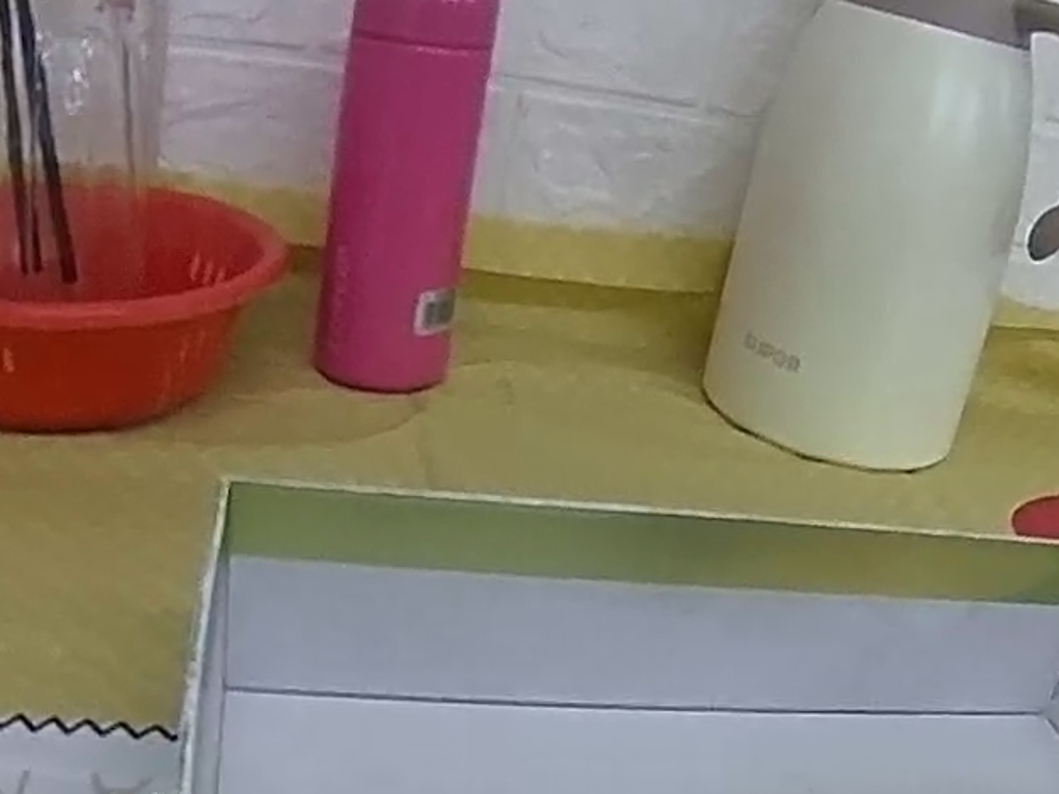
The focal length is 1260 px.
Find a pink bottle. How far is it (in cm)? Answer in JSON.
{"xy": [423, 5], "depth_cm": 49.6}
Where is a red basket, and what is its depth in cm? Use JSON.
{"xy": [21, 366], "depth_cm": 44.2}
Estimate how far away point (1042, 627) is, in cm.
40.2
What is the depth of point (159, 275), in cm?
56.6
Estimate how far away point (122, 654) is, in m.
0.36
